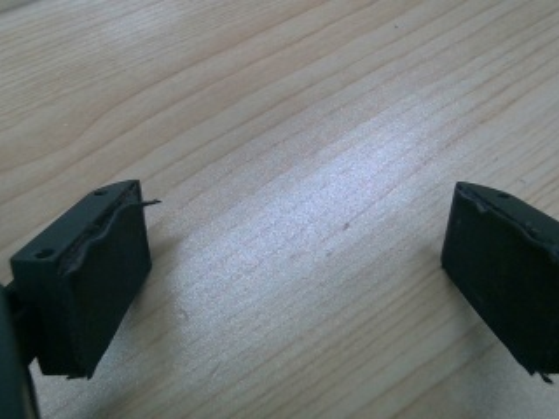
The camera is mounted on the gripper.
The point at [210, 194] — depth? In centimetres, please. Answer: 11.0 centimetres or so.
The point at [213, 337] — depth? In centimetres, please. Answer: 9.3 centimetres or so.
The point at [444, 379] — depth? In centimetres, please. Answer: 9.1 centimetres or so.
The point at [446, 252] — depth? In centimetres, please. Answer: 10.2 centimetres or so.
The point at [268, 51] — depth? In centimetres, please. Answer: 13.5 centimetres or so.
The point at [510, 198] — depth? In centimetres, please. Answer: 7.8 centimetres or so.
